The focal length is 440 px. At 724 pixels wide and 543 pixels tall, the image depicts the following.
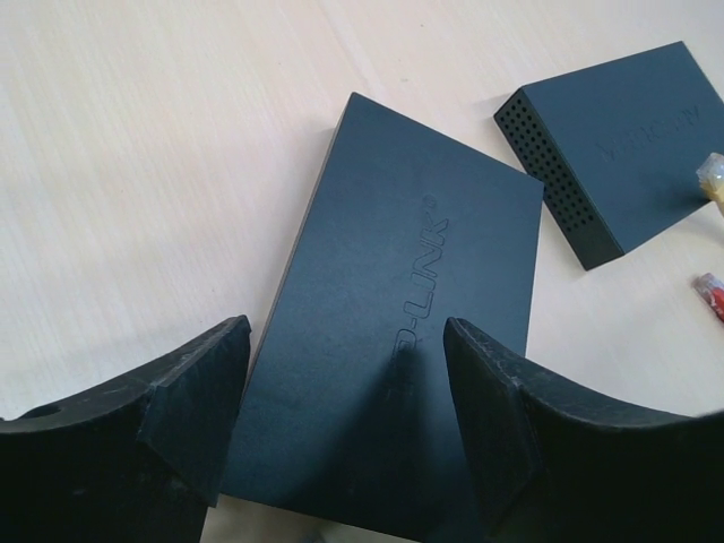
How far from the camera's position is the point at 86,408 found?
0.074 meters

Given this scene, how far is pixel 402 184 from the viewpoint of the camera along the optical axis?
0.180 m

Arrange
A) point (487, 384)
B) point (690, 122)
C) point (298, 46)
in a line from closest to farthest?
point (487, 384) → point (298, 46) → point (690, 122)

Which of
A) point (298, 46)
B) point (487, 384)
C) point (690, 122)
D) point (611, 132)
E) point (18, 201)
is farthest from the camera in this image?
point (690, 122)

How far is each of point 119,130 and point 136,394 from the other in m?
0.133

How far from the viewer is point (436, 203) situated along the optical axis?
0.600 feet

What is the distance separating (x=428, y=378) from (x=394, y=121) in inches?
4.23

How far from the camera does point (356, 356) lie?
0.502ft

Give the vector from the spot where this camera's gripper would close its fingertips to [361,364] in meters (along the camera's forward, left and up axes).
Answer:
(0.003, -0.005, -0.014)

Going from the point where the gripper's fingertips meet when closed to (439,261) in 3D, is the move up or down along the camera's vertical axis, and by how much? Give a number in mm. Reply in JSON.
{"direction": "up", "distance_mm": 23}

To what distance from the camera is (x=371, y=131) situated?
0.183m

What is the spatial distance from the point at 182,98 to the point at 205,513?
0.160 meters

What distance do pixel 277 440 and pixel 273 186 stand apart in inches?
4.10

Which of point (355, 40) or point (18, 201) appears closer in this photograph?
point (18, 201)

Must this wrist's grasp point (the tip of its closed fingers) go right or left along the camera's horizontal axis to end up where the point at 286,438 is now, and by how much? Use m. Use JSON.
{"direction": "left", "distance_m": 0.019}

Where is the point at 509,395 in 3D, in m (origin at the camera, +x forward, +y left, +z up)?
(0.087, -0.029, -0.023)

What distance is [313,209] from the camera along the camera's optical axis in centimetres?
16.5

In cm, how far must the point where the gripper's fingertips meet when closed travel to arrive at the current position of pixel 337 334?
0.7

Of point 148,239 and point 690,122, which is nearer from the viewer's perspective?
point 148,239

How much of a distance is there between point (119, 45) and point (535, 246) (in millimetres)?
198

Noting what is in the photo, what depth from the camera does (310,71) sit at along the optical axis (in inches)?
8.40

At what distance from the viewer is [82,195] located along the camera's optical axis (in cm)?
16.1

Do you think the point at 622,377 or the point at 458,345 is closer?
the point at 458,345

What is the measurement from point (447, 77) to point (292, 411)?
0.196 metres

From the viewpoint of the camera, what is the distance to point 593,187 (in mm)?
221

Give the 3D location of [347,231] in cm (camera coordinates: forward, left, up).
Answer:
(16.6, 0.6, 1.7)

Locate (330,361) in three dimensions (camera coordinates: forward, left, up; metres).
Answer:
(0.150, 0.012, -0.028)
